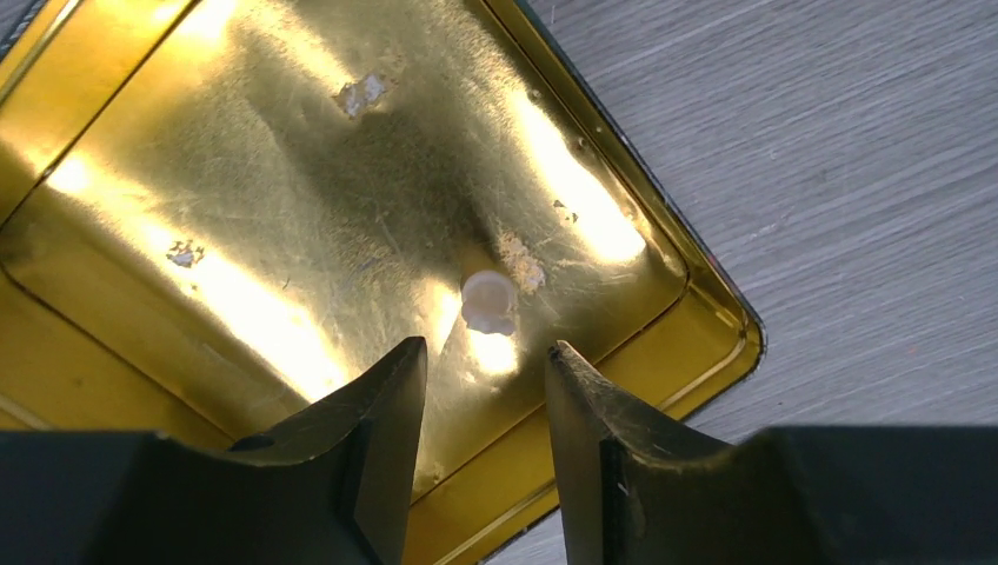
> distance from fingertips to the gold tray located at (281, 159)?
The gold tray located at (281, 159) sits 3.3 in from the gripper's fingertips.
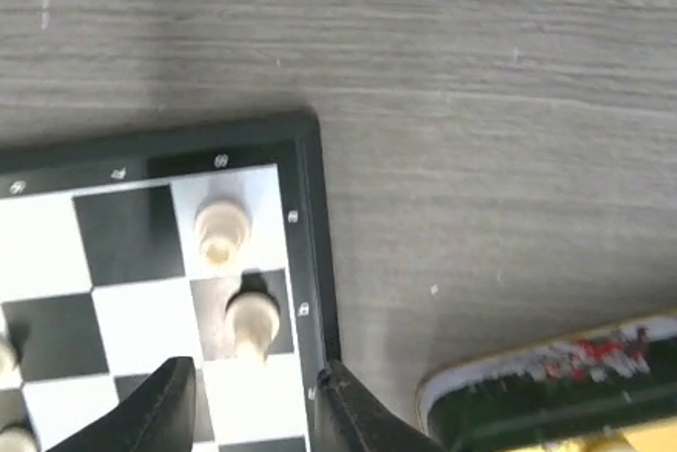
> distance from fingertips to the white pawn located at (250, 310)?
The white pawn located at (250, 310) sits 2.5 in from the gripper's fingertips.
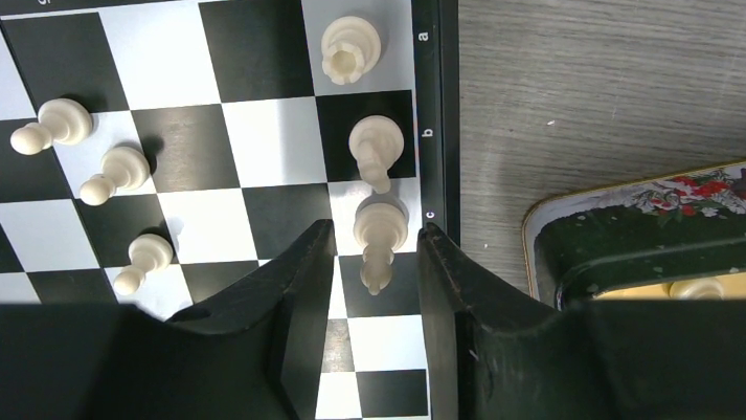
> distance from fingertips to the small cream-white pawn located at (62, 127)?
The small cream-white pawn located at (62, 127) sits 4.1 in from the gripper's fingertips.
